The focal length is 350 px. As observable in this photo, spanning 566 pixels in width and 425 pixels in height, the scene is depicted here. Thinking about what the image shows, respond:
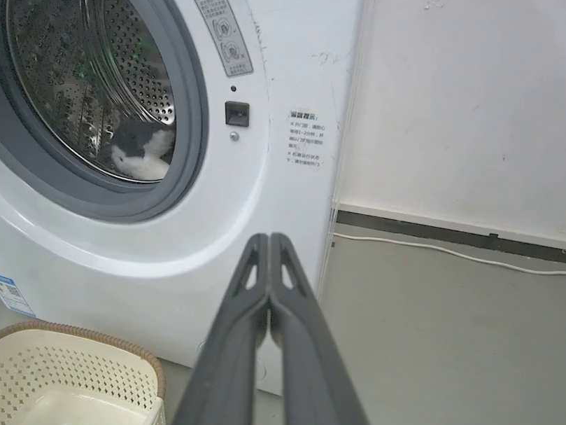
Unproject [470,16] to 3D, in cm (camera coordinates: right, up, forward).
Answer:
(34.9, 36.7, 66.7)

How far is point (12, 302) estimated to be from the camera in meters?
0.624

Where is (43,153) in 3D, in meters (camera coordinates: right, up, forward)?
(-0.345, 0.085, 0.471)

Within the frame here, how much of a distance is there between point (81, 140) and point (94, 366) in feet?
1.169

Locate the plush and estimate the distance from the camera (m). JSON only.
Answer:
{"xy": [140, 154], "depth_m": 0.548}

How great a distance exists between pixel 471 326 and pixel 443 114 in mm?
449

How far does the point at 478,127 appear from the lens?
0.761 meters

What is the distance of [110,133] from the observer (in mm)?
531

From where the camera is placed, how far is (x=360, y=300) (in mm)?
761

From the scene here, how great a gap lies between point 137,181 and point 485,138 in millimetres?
715

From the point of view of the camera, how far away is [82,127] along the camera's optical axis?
50.7 centimetres

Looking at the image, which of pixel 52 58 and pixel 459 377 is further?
pixel 459 377

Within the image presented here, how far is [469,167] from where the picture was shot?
2.659 ft

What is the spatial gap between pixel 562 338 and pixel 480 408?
26.8 cm

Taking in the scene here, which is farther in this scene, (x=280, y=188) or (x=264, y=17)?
(x=280, y=188)

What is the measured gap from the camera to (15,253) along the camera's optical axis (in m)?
0.518

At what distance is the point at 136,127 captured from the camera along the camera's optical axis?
1.731ft

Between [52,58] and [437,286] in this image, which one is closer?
[52,58]
